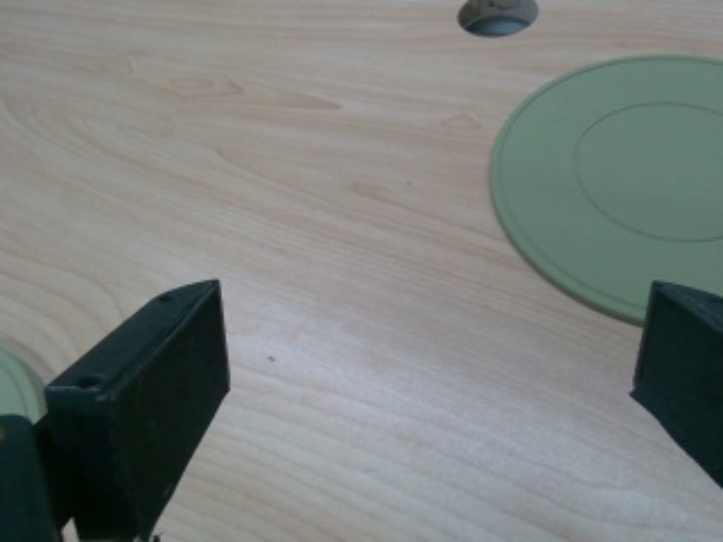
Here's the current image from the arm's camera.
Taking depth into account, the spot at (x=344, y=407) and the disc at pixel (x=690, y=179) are 18 cm apart.
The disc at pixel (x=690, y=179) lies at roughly 21 cm from the camera.
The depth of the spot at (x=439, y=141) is 26 cm.
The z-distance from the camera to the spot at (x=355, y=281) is 22 cm.
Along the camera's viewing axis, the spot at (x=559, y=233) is 21 cm out.
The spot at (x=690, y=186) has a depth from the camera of 21 cm.
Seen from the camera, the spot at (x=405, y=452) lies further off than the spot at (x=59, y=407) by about 12 cm.
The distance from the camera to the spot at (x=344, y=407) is 19 cm.
